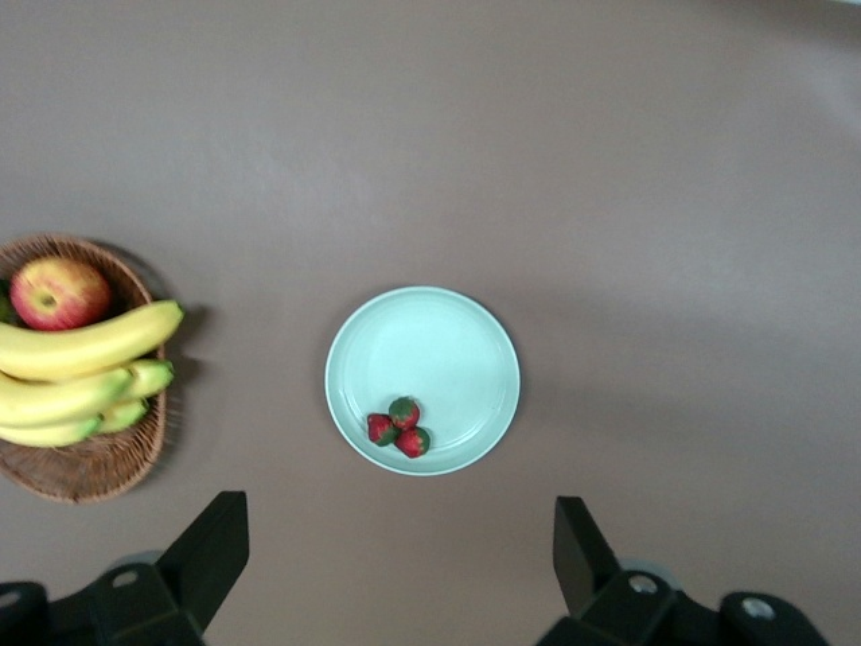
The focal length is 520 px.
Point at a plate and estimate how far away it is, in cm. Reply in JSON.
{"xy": [444, 343], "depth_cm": 54.7}
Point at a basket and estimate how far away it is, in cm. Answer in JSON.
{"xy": [81, 471], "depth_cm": 55.9}
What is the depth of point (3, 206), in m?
0.529
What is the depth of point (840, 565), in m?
0.593
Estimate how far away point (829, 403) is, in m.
0.561
